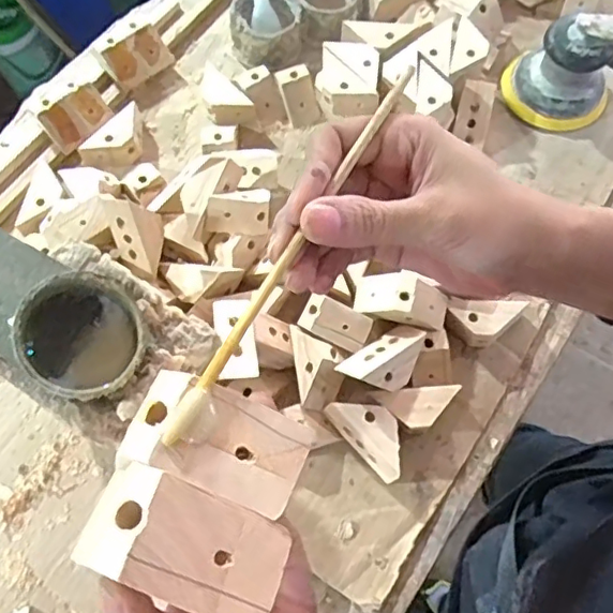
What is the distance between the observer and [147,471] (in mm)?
205

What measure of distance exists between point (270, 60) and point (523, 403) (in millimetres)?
476

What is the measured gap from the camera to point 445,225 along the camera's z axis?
252 millimetres

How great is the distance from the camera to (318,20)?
0.721 m

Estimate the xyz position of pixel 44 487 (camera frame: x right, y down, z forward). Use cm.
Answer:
(-23.9, 16.5, 56.1)

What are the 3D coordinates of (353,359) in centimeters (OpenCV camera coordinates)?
(4.1, 4.7, 54.3)

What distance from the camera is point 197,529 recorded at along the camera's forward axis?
201mm

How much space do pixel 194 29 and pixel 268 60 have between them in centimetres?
12.7

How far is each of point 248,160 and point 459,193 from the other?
428mm

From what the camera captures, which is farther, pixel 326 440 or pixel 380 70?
pixel 380 70

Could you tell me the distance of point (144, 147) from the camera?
2.352ft

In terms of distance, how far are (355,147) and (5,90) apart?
1817mm

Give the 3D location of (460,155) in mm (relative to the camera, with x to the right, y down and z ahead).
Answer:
(67, -66, 269)

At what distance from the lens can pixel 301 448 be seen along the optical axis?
22.1 centimetres

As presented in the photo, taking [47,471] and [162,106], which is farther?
[162,106]

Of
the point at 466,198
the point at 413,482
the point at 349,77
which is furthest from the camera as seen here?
the point at 349,77

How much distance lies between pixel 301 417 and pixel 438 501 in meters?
0.143

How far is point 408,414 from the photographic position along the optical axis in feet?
1.771

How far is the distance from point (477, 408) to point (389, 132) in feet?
1.221

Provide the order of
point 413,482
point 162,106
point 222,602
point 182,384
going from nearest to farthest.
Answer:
point 222,602
point 182,384
point 413,482
point 162,106

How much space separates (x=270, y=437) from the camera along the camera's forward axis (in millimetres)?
220

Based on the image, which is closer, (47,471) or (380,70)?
(47,471)

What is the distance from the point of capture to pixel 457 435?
566 millimetres
